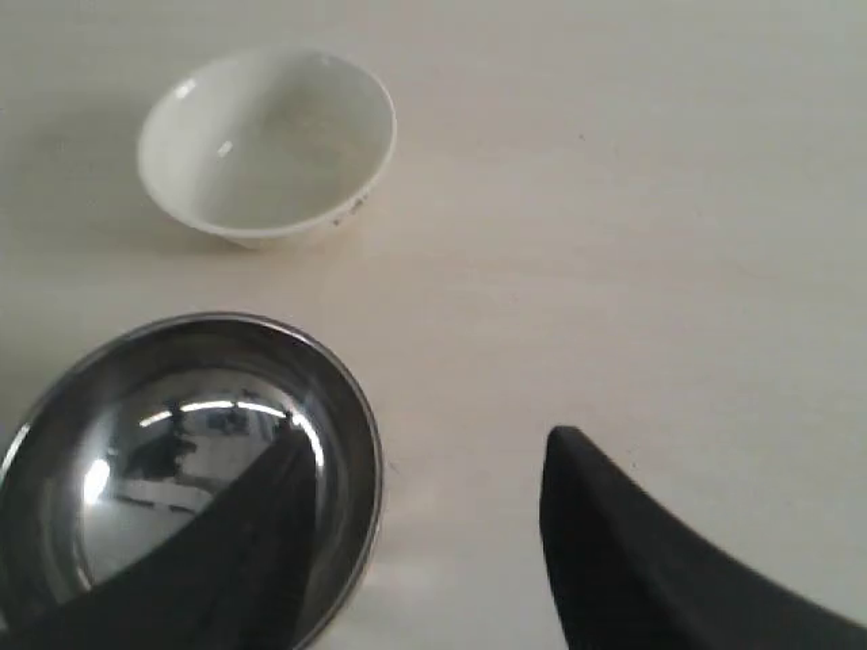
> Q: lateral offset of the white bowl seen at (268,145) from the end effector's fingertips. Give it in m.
Roughly 0.094 m left.
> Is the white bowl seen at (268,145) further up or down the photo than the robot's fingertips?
In the photo, the white bowl seen at (268,145) appears further up.
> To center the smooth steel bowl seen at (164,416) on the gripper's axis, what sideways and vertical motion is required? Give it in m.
Move the gripper 0.103 m left and 0.064 m down.
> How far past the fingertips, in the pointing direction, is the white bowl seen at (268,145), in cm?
Close to 30.8 cm.
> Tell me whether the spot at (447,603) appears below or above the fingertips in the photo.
The spot at (447,603) appears below the fingertips in the photo.
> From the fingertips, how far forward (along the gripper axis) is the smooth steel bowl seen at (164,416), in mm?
131 mm in the pointing direction.
